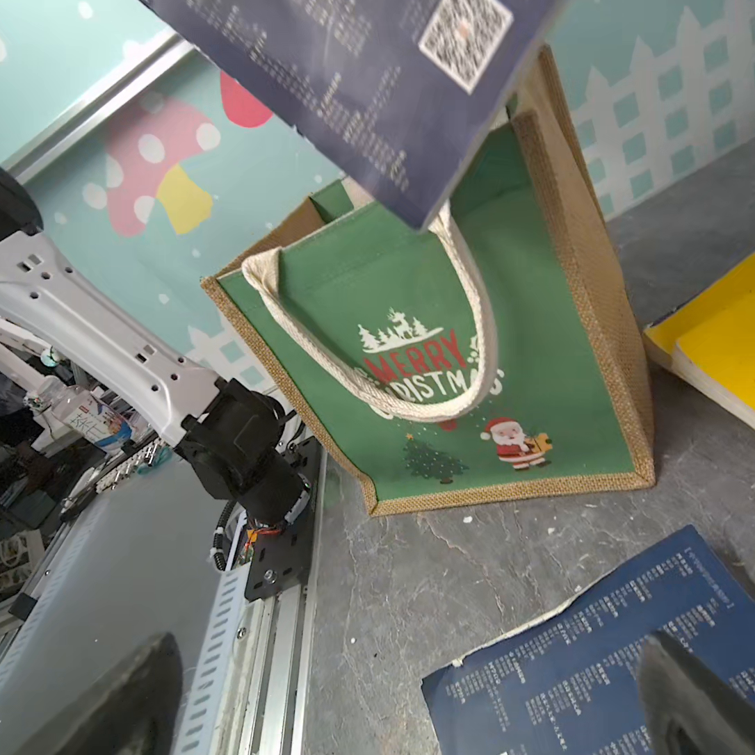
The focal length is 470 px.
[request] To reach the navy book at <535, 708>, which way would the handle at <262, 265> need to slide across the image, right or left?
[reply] Right
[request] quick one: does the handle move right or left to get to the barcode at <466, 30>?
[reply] Right
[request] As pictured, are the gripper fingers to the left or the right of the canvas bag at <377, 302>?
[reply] Right
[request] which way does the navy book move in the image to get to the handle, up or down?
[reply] Up
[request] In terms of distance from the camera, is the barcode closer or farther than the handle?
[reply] Closer
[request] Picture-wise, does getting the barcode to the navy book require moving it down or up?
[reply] Down
